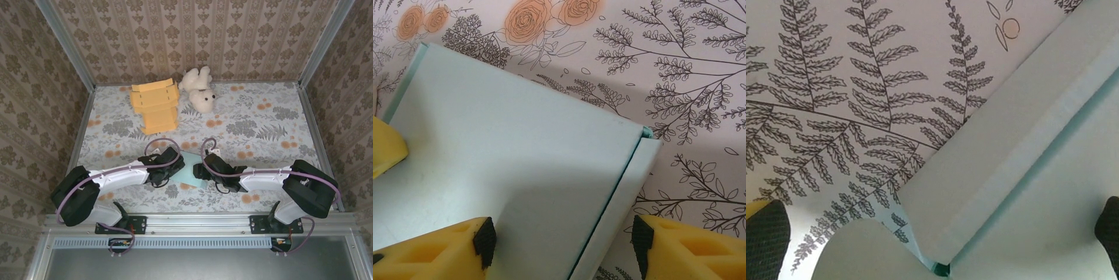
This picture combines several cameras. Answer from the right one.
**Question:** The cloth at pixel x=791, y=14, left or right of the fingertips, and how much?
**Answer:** Should be 4.5 cm left.

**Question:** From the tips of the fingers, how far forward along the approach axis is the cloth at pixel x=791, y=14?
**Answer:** Approx. 2.8 cm.

